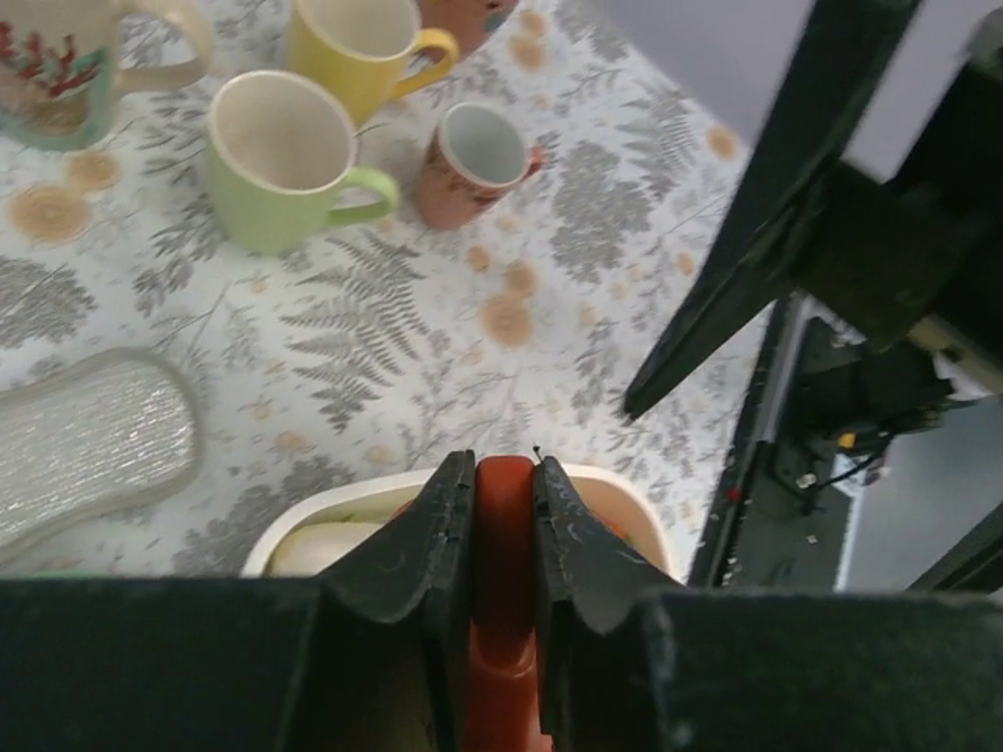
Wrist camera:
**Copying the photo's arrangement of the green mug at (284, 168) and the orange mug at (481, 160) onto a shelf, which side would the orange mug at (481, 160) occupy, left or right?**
right

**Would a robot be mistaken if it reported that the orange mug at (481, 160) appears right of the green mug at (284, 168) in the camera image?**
no

